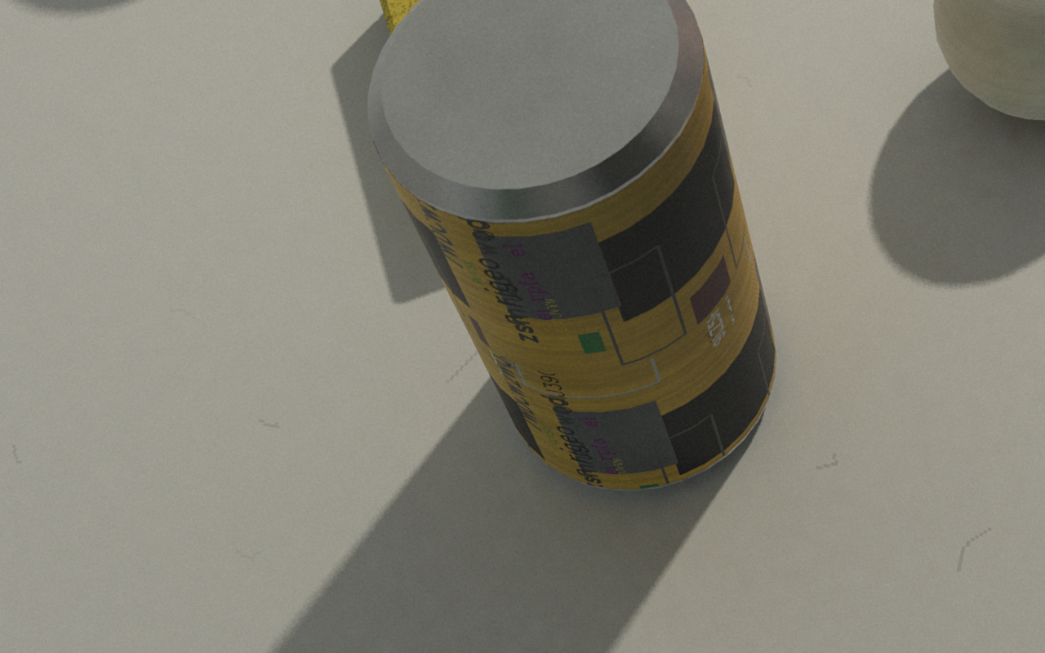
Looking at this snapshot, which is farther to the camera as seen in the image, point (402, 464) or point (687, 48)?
point (402, 464)

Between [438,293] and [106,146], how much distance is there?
118mm

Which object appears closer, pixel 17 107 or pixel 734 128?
pixel 734 128

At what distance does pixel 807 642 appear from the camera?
42.0 cm

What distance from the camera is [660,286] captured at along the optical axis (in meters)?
0.378

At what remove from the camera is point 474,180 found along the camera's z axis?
35.2cm

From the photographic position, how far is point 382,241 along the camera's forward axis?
0.504m

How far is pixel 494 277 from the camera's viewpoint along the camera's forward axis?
37.1cm

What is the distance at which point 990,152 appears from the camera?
0.474m

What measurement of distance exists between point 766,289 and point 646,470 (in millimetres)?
62

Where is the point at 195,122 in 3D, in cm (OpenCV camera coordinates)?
(-9.2, -5.8, 54.1)

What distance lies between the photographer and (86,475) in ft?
1.599

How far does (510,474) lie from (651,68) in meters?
0.136

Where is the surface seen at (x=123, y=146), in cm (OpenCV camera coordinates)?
(-11.3, -5.1, 54.2)

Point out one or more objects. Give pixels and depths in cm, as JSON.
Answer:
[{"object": "can", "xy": [584, 225], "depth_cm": 35.3}]

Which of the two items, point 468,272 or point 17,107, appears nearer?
point 468,272

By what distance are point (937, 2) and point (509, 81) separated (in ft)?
0.471

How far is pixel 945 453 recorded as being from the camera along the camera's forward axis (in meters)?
0.436
